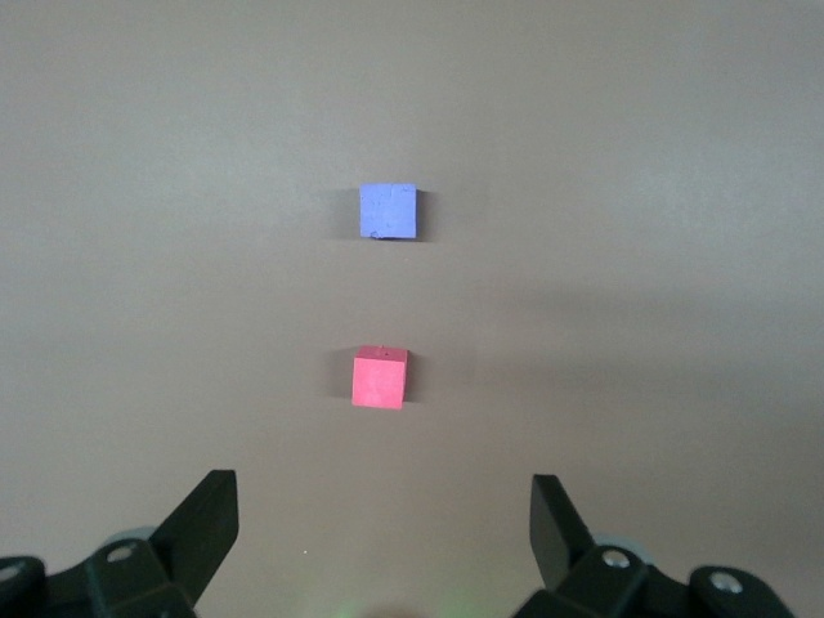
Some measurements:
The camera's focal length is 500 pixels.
The along-axis distance from the fingertips to the blue-purple cube at (389, 211) works out to 16 inches.
Measured at the fingertips, my distance to the pinkish-red cube at (381, 377) is 17 inches.
In the gripper frame, the vertical correction needed to align with the blue-purple cube at (389, 211) is 6 inches up.
